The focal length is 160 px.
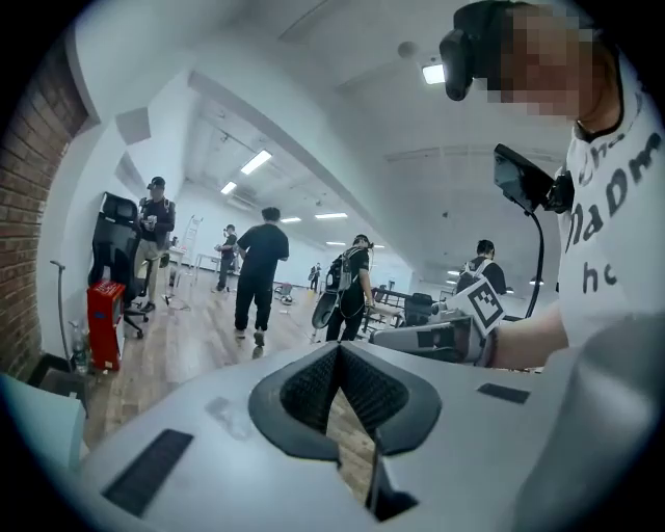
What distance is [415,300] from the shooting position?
7.433ft

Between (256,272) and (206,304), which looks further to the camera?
(206,304)

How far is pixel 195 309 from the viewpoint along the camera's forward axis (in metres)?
1.872

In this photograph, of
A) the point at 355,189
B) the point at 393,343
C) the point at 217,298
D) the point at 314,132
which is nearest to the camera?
the point at 393,343

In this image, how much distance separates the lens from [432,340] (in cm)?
17.3

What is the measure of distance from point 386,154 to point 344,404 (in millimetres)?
3614

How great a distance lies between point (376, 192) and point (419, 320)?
84.70 inches

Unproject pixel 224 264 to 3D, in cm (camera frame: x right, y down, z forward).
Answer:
(-266.9, 1.6, 333.5)

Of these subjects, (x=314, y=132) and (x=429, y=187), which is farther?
(x=429, y=187)

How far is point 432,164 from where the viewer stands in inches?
92.17

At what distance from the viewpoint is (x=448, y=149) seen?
74.61 inches

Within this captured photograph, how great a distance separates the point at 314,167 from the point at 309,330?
2.452 meters

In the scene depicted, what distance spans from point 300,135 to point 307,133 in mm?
99

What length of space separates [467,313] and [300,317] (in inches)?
130.05

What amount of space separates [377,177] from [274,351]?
3.026m

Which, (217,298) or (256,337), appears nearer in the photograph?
(256,337)

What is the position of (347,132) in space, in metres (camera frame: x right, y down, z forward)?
(0.160, -1.747, 1.721)

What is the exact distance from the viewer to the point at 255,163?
2725 mm

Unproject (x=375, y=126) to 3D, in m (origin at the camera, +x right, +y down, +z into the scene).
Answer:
(0.630, -2.167, 1.957)

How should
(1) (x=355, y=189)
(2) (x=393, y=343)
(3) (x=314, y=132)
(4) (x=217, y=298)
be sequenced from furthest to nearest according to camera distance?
(4) (x=217, y=298) → (1) (x=355, y=189) → (3) (x=314, y=132) → (2) (x=393, y=343)

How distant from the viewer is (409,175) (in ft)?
9.234

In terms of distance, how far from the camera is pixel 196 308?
1913 millimetres

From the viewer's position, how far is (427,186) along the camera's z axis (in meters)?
2.952
